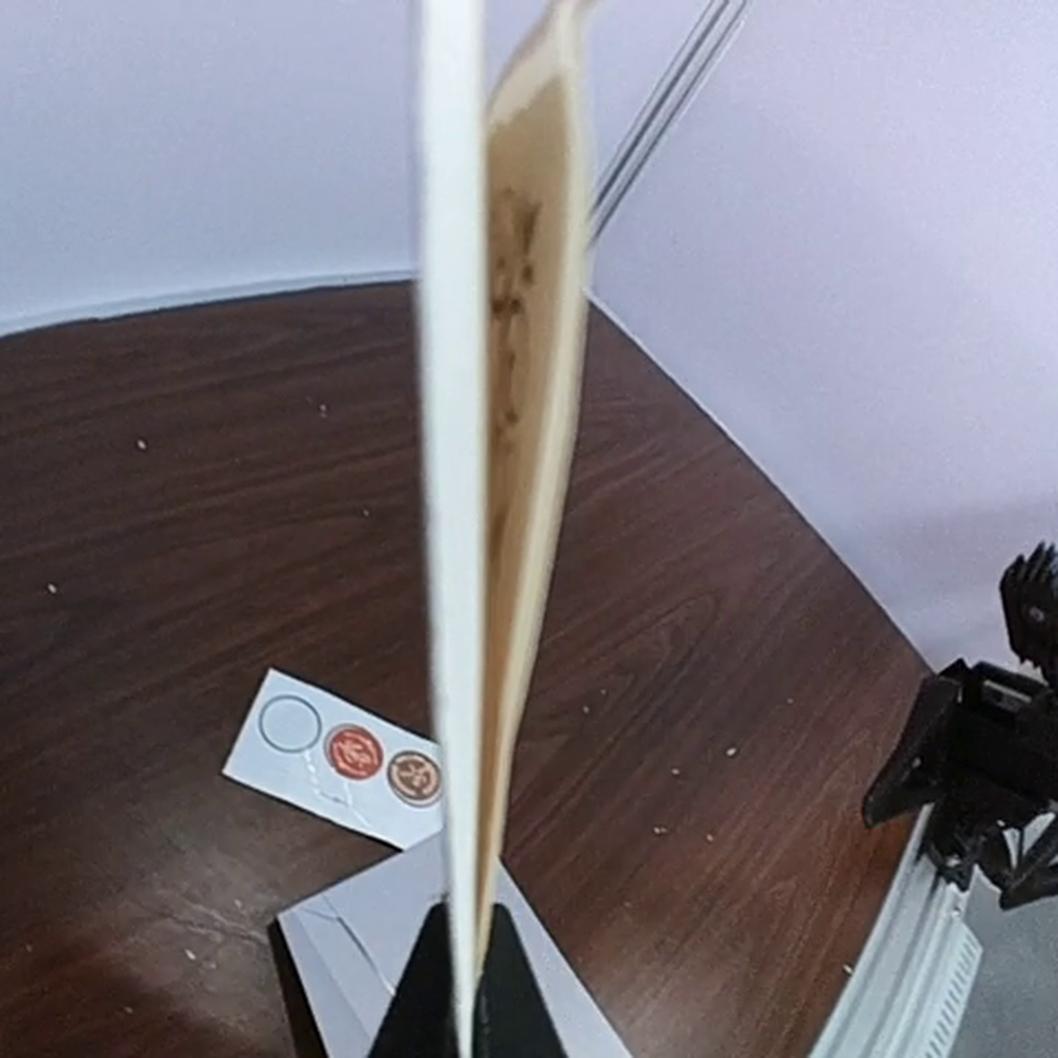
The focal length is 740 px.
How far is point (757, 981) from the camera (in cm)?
38.2
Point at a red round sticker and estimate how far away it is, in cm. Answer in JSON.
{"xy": [355, 750], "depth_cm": 37.8}
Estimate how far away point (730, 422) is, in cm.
85.3
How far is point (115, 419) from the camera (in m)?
0.445
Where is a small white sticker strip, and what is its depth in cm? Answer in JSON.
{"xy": [311, 750], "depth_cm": 36.7}
